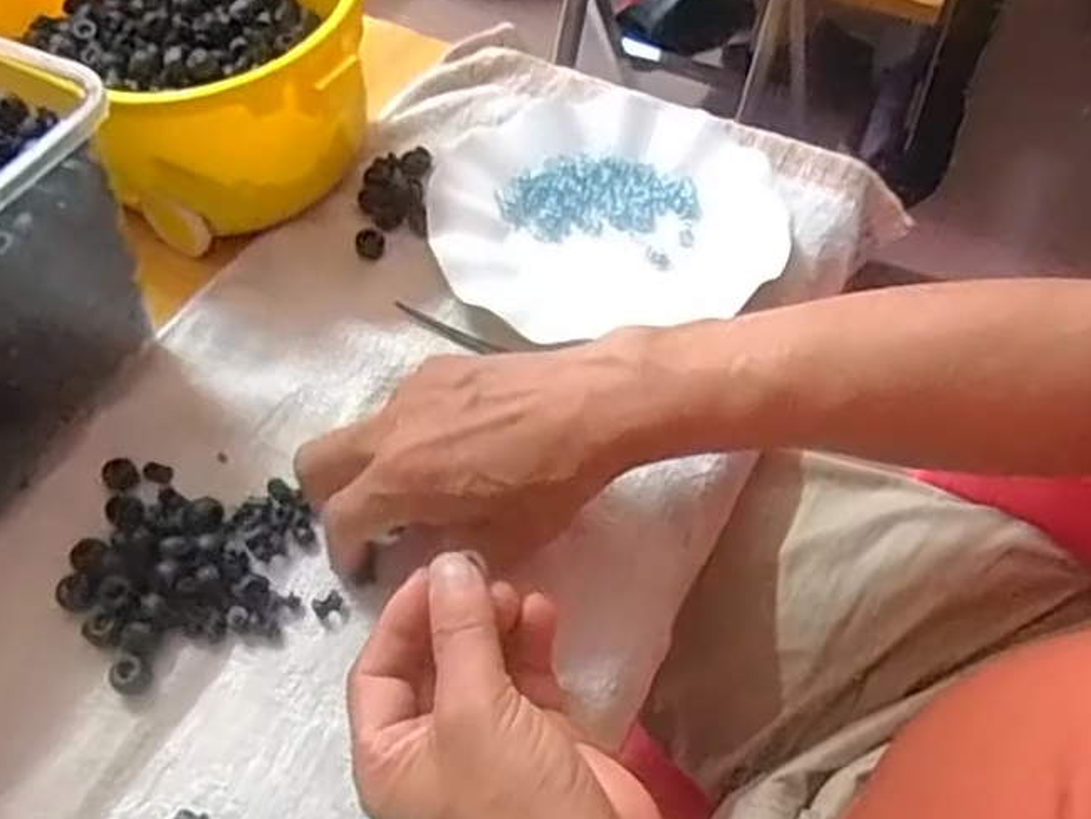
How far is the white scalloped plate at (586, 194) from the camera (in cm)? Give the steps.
Edge pixels: (426, 210), (790, 212)
True size ~ 20.4 cm
Size in pixels = sqrt((790 - 426)**2 + (212 - 210)**2) = 364 px
Focal length ~ 1000 px
Distance = focal length * true size / size in pixels = 1000 * 20.4 / 364 = 56.0 cm
